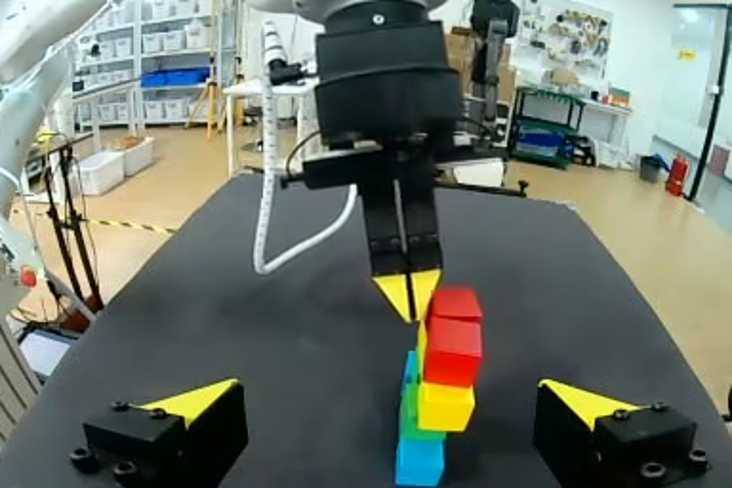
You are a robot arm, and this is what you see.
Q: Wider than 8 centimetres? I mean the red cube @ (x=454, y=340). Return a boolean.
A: False
